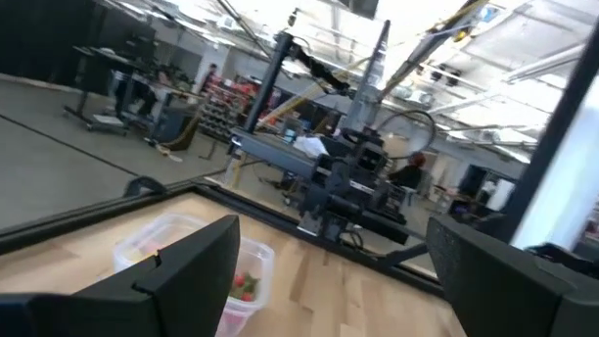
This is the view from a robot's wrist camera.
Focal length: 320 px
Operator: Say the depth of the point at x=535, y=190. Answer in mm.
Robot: around 707 mm
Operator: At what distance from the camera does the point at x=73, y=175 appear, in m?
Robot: around 2.558 m
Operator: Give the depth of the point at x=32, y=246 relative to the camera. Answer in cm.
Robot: around 38.6 cm
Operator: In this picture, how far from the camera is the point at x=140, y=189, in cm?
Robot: around 64.2 cm
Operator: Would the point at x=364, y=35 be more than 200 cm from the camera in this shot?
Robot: yes
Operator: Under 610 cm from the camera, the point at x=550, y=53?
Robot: yes
